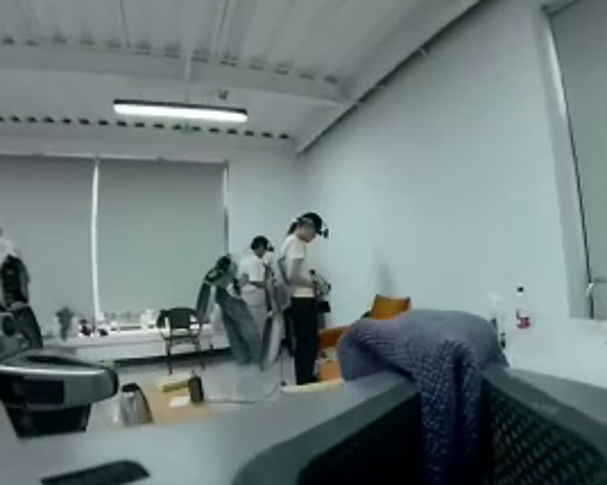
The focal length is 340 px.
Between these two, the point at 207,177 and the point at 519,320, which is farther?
the point at 207,177

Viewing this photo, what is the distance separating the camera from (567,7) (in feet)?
3.900

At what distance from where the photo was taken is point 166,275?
4.750 metres

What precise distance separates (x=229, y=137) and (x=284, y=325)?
9.556 feet

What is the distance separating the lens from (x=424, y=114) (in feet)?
7.458

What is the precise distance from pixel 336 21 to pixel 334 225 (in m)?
2.264

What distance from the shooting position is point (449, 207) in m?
2.057

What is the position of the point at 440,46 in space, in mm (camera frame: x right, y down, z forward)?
(857, -1387, 2047)

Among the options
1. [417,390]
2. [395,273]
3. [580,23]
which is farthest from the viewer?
[395,273]

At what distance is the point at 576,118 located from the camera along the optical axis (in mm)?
1247

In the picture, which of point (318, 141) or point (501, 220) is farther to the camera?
point (318, 141)

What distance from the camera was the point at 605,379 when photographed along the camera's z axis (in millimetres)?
747

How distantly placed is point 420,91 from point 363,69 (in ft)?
2.412

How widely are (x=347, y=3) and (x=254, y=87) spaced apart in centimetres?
122.8

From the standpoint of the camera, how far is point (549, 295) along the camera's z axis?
1.352 m

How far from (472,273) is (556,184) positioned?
31.40 inches

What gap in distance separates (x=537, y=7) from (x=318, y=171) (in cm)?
340.5

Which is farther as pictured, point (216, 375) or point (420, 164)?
point (216, 375)

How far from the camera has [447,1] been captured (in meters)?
1.681

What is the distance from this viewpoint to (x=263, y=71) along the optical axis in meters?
3.041

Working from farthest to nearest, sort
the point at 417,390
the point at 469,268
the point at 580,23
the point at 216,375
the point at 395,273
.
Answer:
the point at 216,375, the point at 395,273, the point at 469,268, the point at 580,23, the point at 417,390

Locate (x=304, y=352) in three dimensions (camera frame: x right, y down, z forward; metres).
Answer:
(-0.020, 0.836, 2.748)

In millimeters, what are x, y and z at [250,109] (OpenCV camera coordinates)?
(-673, -1476, 4017)
